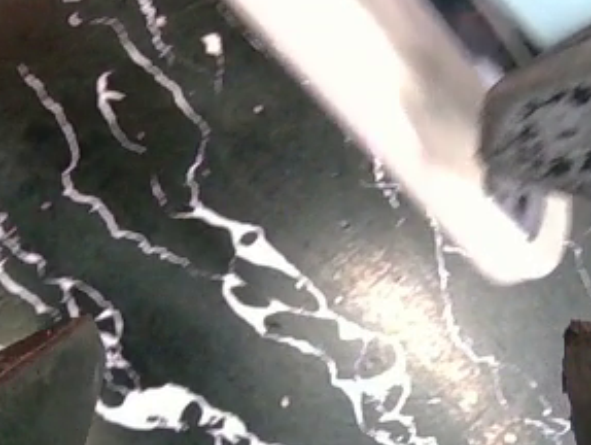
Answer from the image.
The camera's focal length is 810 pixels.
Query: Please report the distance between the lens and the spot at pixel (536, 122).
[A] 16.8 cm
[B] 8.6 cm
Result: B
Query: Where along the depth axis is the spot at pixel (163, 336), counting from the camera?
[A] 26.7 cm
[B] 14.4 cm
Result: A
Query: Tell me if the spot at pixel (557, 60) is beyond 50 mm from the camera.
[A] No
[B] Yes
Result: B
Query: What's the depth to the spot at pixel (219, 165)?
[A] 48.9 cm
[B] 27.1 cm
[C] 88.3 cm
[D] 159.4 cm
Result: B
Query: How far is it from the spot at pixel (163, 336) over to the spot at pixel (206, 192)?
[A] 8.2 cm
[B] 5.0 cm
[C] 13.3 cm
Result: B
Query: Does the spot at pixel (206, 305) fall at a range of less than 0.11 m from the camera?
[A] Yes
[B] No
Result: B
